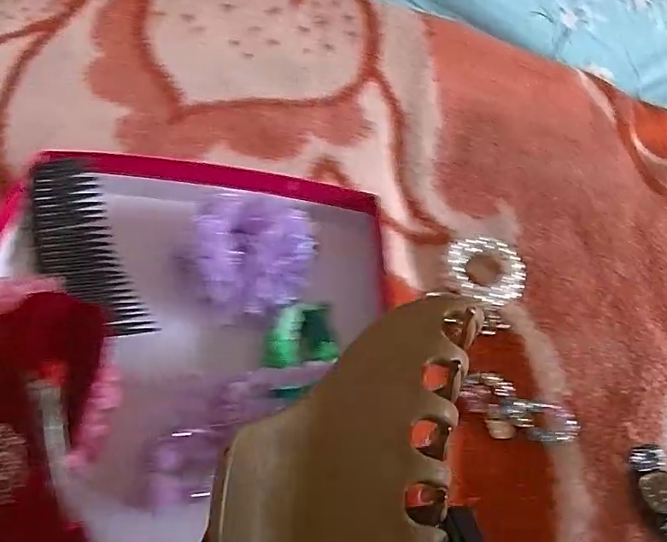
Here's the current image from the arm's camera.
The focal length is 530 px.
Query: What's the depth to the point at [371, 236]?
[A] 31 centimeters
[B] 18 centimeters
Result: [A] 31 centimeters
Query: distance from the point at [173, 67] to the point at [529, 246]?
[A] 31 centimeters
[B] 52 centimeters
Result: [A] 31 centimeters
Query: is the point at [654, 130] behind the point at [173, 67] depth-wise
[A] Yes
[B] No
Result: [A] Yes
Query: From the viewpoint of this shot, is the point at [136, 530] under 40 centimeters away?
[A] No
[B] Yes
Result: [B] Yes
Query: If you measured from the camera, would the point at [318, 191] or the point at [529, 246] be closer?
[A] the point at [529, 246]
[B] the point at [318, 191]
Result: [B] the point at [318, 191]
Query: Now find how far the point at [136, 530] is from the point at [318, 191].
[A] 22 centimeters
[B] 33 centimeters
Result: [A] 22 centimeters
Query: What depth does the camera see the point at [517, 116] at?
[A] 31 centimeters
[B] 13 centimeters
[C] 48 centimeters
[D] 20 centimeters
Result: [C] 48 centimeters
